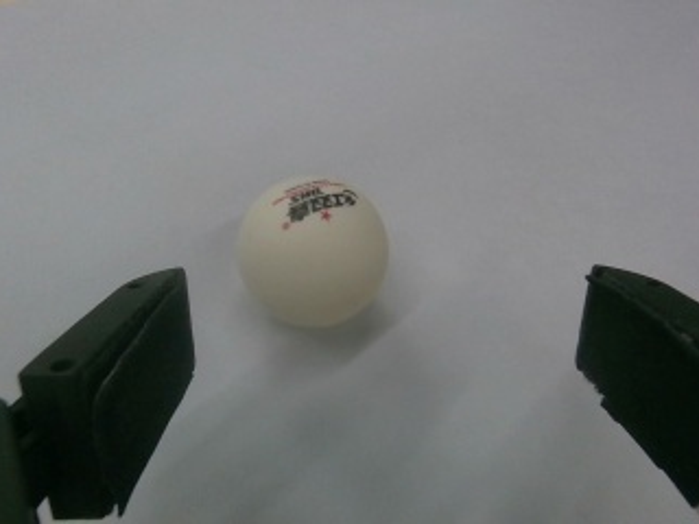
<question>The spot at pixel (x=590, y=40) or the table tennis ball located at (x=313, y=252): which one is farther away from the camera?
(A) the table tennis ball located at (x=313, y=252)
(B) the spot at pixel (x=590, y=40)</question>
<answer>(B) the spot at pixel (x=590, y=40)</answer>
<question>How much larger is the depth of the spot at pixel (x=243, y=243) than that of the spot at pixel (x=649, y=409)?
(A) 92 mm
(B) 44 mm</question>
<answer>(B) 44 mm</answer>
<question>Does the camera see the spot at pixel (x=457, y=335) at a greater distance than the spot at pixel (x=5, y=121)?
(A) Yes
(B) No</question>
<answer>(B) No</answer>
